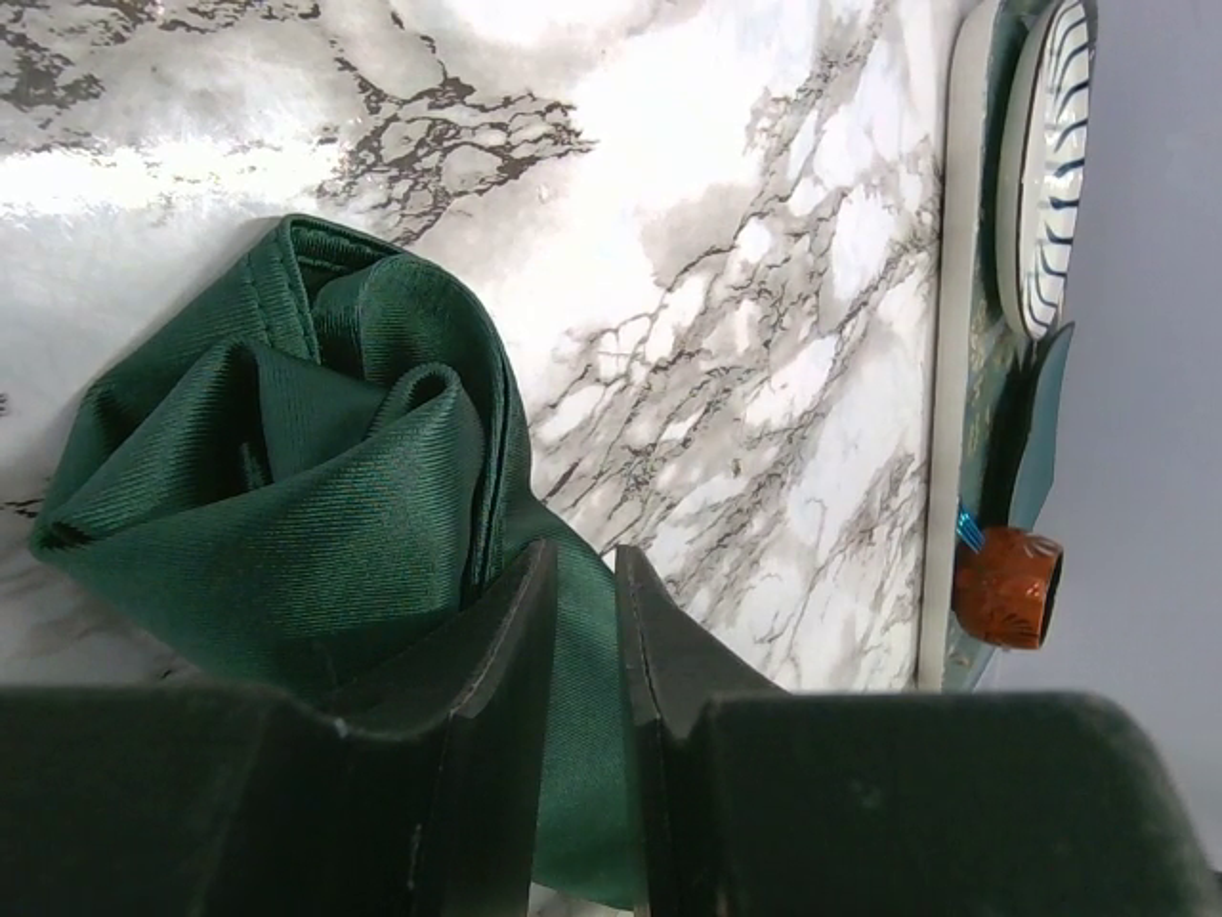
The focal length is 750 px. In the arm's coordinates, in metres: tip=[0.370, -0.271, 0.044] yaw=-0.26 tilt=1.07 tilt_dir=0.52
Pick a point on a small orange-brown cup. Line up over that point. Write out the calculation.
Small orange-brown cup: at (1007, 583)
Where the gripper would land: (523, 546)
Offset right in the picture ≈ 0.392 m
Offset up in the picture ≈ -0.119 m
Picture right, in the arm's axes = (cos(yaw), sin(yaw)) = (cos(-0.26), sin(-0.26)) = (0.966, -0.257)
Picture up, in the arm's axes = (-sin(yaw), cos(yaw)) = (0.257, 0.966)
Move = offset right × picture right + offset up × picture up = 0.392 × (0.966, -0.257) + (-0.119) × (0.257, 0.966) = (0.348, -0.216) m
New position = tip + move = (0.370, -0.271) + (0.348, -0.216) = (0.718, -0.487) m
Length of the move = √(0.348² + (-0.216)²) = 0.410 m
Lined up before the move (within 0.02 m)? 0.410 ≥ 0.02, so no
